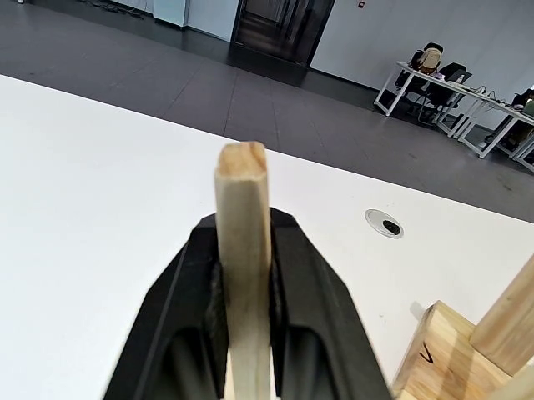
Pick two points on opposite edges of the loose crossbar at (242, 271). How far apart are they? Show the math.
Real size ≈ 1.3 cm
Opposite edges: (222, 272), (270, 270)
Size in pixels = √((270 - 222)² + (272 - 270)²) = 48 px
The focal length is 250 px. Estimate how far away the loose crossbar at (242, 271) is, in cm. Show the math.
Depth = focal length × real size / size in pixels = 250 × 1.3 / 48 = 6.8 cm
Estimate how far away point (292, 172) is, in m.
0.46
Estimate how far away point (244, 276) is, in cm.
6.8
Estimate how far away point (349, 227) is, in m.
0.38
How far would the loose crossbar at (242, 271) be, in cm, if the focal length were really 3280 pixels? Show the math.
Depth = focal length × real size / size in pixels = 3280 × 1.3 / 48 = 88.8 cm
